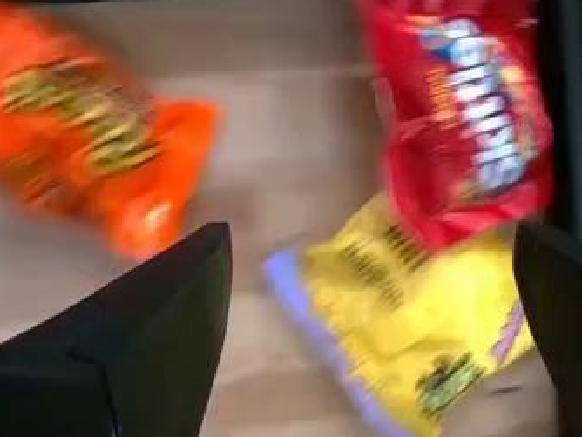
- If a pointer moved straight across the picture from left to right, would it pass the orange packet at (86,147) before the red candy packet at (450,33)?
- Yes.
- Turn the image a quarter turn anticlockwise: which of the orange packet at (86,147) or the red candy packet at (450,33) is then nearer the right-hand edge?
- The orange packet.
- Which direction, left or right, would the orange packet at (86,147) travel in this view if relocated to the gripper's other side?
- Right.
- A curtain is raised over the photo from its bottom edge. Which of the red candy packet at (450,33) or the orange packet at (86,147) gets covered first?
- The orange packet.
